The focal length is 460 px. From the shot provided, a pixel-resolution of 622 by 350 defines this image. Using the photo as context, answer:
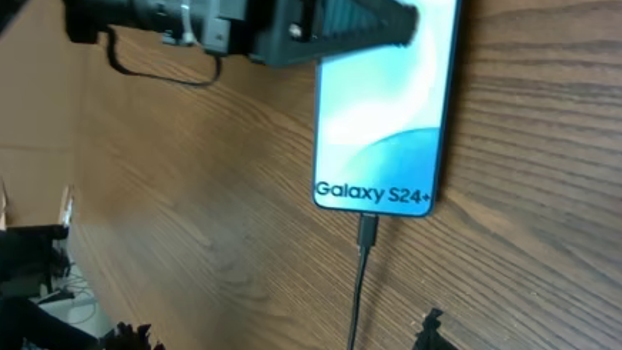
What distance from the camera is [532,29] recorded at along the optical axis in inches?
10.10

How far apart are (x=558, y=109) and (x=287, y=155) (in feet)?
0.706

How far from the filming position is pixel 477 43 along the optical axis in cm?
27.9

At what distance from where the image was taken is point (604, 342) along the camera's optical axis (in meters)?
0.233

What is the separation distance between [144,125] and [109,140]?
12.6 cm

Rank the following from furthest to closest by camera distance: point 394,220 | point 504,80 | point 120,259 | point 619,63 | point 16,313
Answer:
point 16,313
point 120,259
point 394,220
point 504,80
point 619,63

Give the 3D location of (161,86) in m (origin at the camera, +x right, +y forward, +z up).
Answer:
(-0.187, 0.569, 0.110)

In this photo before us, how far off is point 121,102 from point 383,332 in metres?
0.516

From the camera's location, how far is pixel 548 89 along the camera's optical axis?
251mm

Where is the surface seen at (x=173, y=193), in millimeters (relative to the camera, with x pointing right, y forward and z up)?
(-167, 549, -22)

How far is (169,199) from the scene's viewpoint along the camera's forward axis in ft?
1.833

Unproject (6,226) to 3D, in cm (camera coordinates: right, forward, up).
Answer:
(-53.6, 77.7, -9.0)

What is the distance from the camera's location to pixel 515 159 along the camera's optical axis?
0.263 m

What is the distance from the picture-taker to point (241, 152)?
17.69 inches

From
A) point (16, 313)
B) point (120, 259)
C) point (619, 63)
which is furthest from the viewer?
point (16, 313)

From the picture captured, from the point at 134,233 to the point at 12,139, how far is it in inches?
12.40

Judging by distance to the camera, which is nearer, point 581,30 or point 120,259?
point 581,30

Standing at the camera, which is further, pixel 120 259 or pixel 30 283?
pixel 30 283

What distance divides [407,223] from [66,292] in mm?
3500

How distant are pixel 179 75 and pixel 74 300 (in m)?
3.178

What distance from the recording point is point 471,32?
0.923 feet

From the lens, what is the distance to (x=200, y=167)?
0.505 m

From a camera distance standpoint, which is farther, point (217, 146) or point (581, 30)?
point (217, 146)
